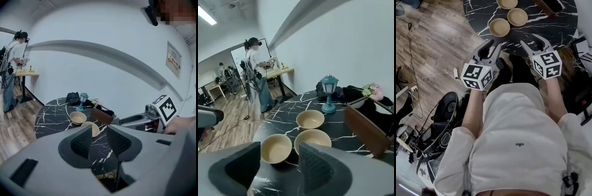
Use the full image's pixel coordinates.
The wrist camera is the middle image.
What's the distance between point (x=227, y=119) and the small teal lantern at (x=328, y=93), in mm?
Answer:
2397 millimeters
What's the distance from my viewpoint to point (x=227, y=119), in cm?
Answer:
179.8 centimeters
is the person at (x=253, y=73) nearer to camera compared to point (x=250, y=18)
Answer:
Yes
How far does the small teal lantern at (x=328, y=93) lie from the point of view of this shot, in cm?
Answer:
41.4 centimeters
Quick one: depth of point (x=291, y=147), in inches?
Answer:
10.7 inches
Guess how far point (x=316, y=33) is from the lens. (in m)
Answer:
0.823 meters
